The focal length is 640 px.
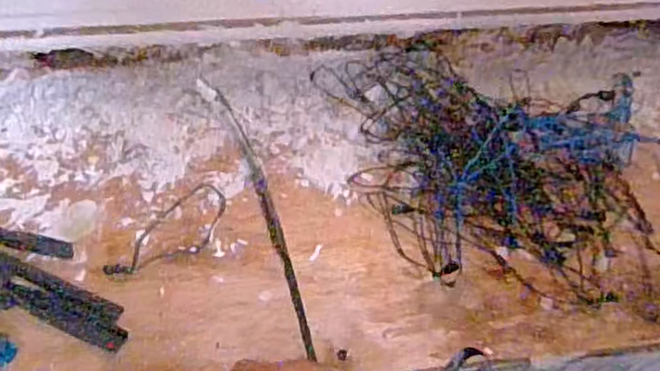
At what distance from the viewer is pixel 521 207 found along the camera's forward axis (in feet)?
1.690

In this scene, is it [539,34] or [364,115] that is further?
[539,34]

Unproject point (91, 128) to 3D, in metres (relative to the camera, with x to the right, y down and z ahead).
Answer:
(-0.192, -0.046, 0.501)

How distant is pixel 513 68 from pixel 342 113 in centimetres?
18.0

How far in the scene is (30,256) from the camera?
0.427m

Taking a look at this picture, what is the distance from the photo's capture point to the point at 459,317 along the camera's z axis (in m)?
0.460

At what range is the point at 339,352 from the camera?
429mm

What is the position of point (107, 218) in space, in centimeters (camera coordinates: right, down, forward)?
(-16.3, 2.4, 45.6)

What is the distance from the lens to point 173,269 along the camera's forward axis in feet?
1.445

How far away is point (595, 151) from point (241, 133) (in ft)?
0.963

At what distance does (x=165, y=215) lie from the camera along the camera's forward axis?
1.528 ft

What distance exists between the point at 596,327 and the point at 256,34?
343mm

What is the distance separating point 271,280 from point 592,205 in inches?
10.36

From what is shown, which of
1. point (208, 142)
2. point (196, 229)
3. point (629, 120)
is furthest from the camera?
point (629, 120)

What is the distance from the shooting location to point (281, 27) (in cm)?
54.4

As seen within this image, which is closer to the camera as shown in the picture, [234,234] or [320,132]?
[234,234]

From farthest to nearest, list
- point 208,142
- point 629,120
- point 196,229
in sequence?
1. point 629,120
2. point 208,142
3. point 196,229

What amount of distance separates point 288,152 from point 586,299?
24.4cm

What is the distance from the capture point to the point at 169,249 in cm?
45.0

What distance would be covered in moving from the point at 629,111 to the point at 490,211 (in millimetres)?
190

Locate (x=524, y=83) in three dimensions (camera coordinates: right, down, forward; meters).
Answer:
(0.174, -0.093, 0.611)

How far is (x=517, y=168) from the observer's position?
531 mm

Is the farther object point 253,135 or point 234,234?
point 253,135
